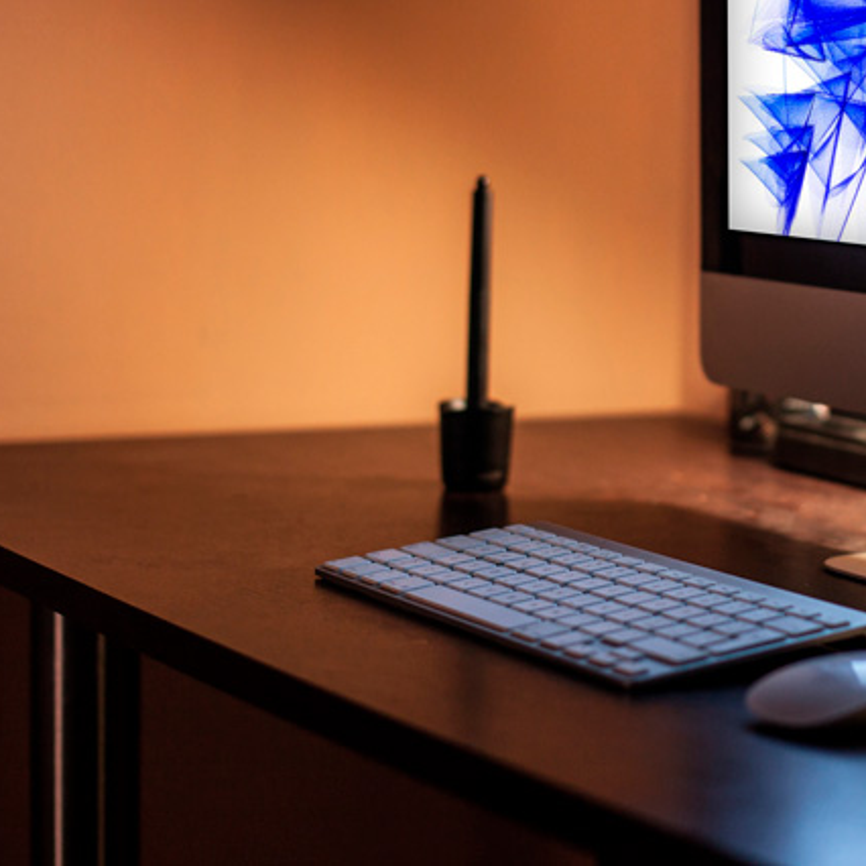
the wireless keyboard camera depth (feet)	3.9
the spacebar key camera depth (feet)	3.9
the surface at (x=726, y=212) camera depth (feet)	4.9
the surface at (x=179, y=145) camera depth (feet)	5.7
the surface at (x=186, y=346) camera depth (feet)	5.7
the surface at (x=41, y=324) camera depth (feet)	5.5
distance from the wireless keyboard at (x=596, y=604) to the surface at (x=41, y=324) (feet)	2.0
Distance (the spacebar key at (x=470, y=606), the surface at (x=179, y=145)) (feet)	2.0
